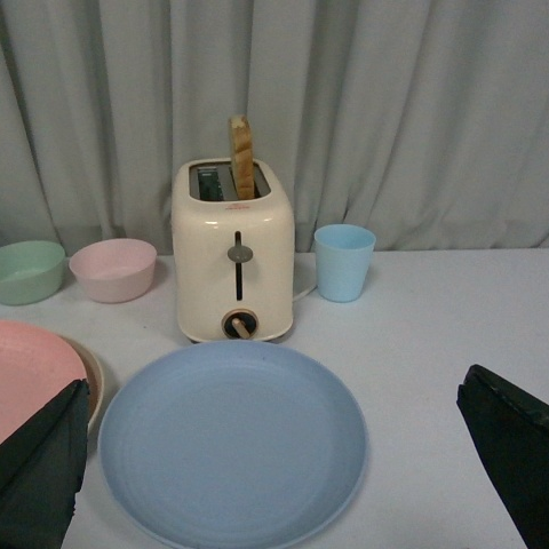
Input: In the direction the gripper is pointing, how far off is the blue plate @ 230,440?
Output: Roughly 20.1 centimetres.
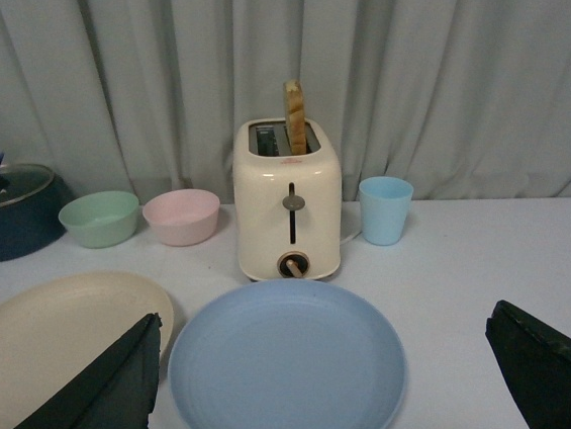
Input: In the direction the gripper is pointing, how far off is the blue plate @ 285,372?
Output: Roughly 19.6 centimetres.
